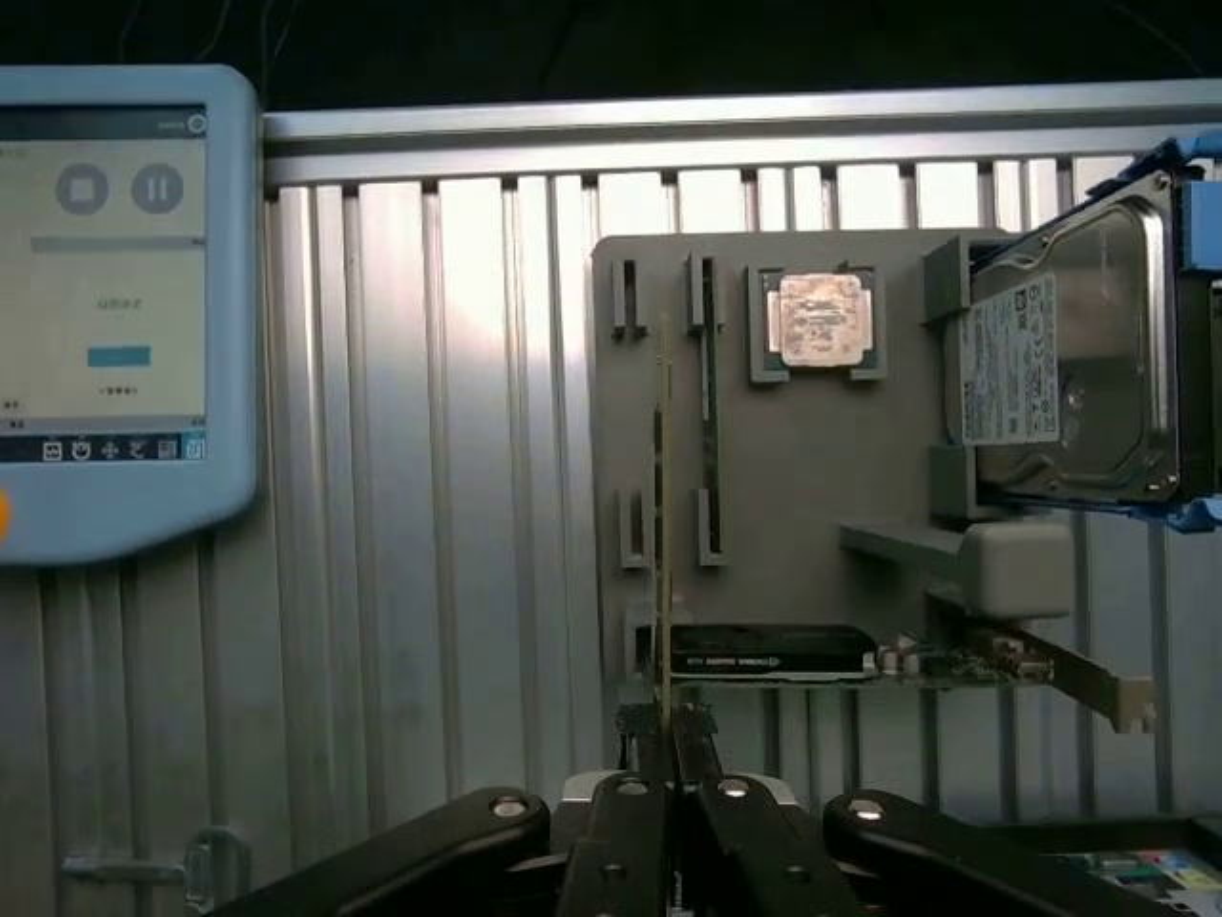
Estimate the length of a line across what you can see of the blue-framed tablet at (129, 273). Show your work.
Physical span: about 22.1 cm
Edges: (129, 67), (129, 553)
Span in the image = 553 - 67 = 486 px
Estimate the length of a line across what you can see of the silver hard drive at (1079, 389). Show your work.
Physical span: about 10.1 cm
Edges: (1074, 213), (1083, 502)
Span in the image = sqrt((1083 - 1074)^2 + (502 - 213)^2) = 289 px
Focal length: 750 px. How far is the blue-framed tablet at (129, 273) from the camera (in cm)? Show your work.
Distance = focal length * physical span / span in the image = 750 * 22.1 / 486 = 34.1 cm
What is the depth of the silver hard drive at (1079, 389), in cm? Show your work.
Distance = focal length * physical span / span in the image = 750 * 10.1 / 289 = 26.2 cm
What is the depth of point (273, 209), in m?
0.379
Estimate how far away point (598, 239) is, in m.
0.376
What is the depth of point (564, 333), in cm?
37.4
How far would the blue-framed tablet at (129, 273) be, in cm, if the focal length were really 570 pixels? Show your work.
Distance = focal length * physical span / span in the image = 570 * 22.1 / 486 = 25.9 cm
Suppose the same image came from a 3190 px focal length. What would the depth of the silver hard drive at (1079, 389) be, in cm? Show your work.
Distance = focal length * physical span / span in the image = 3190 * 10.1 / 289 = 111.5 cm
